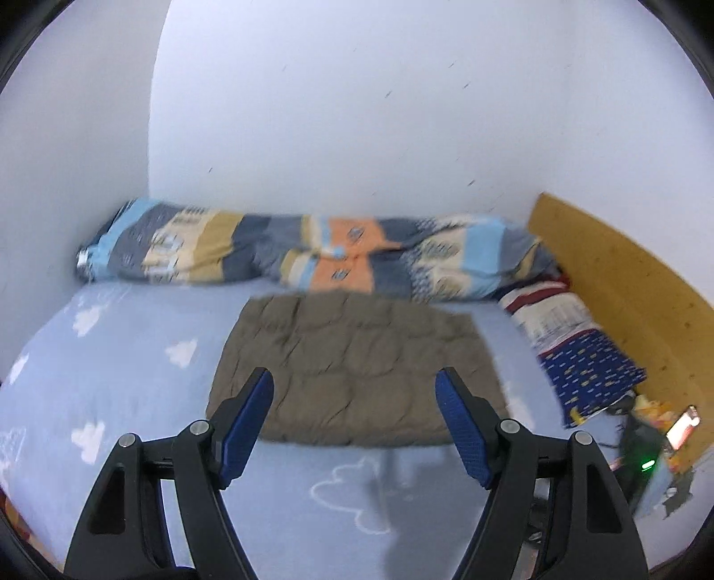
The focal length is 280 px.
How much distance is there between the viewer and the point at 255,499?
0.299m

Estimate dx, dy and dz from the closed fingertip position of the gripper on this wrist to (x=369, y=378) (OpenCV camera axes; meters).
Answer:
(0.022, 0.091, 0.291)

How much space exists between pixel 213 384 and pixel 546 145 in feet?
5.126

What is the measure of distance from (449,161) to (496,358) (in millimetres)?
848

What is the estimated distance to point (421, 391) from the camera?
16.34 inches

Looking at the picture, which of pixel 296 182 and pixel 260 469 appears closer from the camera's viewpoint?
pixel 260 469

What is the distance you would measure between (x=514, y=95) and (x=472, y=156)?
40.0cm

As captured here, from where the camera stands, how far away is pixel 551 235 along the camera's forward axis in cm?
100.6

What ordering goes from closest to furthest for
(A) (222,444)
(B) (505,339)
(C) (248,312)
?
1. (A) (222,444)
2. (C) (248,312)
3. (B) (505,339)

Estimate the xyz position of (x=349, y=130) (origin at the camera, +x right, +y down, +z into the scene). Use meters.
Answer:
(-0.025, -0.674, 0.949)

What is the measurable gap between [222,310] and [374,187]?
0.792 metres

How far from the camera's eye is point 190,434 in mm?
65

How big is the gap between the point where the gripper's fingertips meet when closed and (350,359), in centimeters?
31.4

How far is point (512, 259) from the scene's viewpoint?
0.757 meters

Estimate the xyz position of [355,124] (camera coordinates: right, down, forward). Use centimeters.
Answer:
(0.0, -69.5, 93.5)

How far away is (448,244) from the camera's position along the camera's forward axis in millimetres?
833

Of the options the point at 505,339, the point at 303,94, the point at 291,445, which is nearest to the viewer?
the point at 291,445

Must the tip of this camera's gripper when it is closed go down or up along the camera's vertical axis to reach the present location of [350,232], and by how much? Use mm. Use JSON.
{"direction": "up", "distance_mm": 246}

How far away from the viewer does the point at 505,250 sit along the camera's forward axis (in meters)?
0.766

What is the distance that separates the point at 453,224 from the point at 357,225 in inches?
12.82

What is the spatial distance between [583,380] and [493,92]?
45.51 inches

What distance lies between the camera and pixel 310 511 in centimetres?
30.2

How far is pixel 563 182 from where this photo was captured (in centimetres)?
96.9

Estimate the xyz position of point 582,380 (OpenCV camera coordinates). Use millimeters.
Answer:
(586, 212, 505)

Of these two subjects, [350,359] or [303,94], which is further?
[303,94]

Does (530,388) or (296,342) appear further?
(530,388)

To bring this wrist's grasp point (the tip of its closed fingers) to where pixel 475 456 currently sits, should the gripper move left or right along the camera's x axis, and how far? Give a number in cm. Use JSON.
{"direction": "right", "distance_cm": 3.6}
